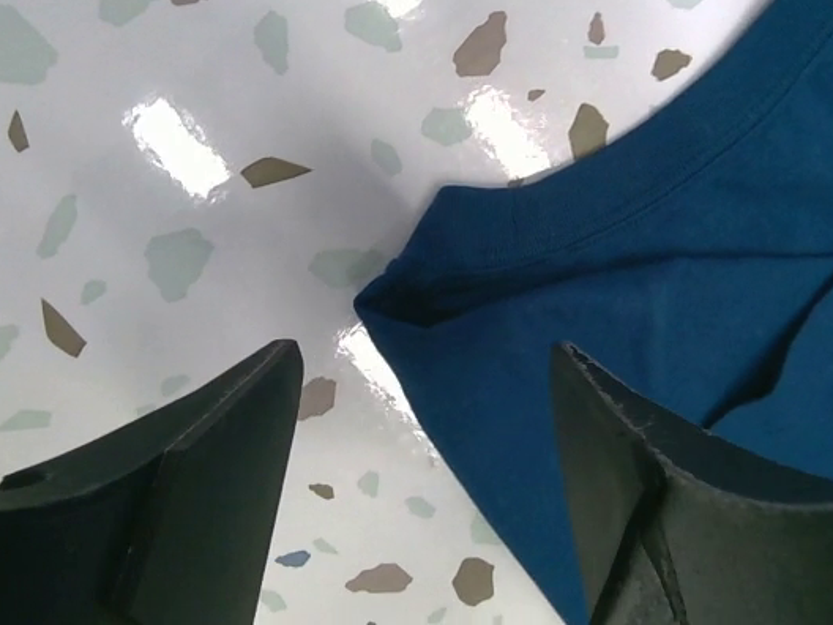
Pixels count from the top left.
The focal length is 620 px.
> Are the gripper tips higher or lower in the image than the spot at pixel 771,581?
In the image, the gripper tips appear higher than the spot at pixel 771,581.
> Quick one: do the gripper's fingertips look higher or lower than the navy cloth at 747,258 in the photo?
The gripper's fingertips are lower in the photo.
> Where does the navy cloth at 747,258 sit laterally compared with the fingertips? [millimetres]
Probably 105 millimetres right.
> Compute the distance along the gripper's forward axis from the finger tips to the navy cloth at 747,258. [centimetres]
The navy cloth at 747,258 is 5 centimetres ahead.
